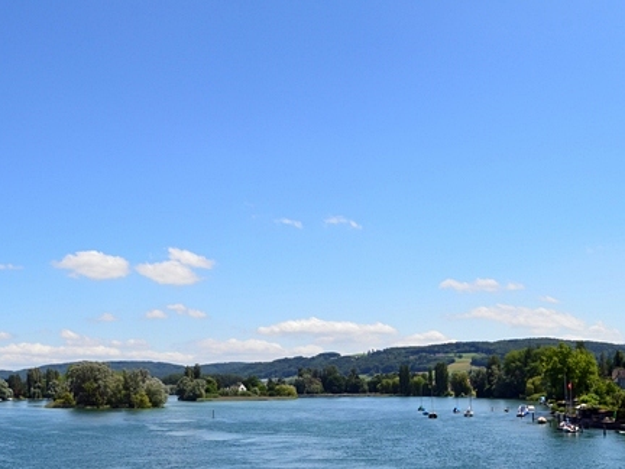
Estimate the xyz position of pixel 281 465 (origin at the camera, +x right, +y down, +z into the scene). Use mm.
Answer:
(-1031, 7111, 43397)

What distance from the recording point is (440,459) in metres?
47.1

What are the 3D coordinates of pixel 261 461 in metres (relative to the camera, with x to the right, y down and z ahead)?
(-1.73, 7.30, 45.30)

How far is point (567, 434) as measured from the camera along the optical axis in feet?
211

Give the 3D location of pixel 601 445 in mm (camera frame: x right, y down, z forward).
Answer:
(11154, 8239, 56754)

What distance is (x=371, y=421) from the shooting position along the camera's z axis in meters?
79.7

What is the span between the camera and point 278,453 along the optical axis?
161ft

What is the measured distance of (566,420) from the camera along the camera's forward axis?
7225 centimetres

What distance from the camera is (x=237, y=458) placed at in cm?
4662

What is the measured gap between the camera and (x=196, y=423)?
75.4 meters

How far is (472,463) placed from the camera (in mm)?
45199

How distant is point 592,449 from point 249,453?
13421 millimetres

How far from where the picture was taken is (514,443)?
5750 cm
